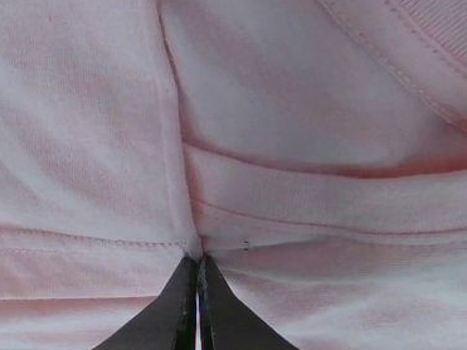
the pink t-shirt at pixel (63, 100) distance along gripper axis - 17 mm.
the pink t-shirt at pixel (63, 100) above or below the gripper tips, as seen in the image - Above.
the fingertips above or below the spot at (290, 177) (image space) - Below.
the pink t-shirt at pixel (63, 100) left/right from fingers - Left: 33 mm.
